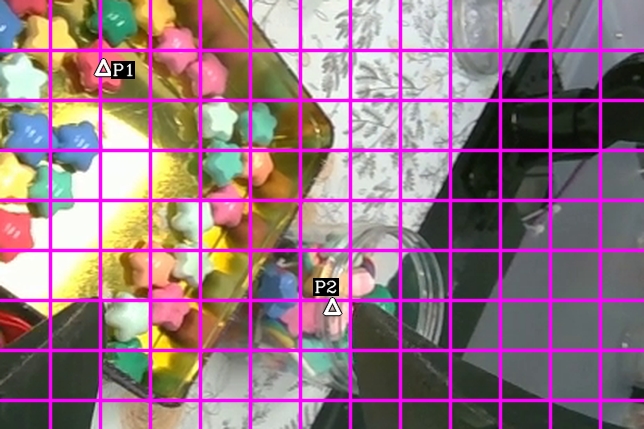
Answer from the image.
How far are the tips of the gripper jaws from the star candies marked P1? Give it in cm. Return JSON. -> {"answer_cm": 17.4}
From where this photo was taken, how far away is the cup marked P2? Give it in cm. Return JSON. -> {"answer_cm": 29.1}
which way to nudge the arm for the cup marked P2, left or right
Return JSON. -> {"answer": "right"}
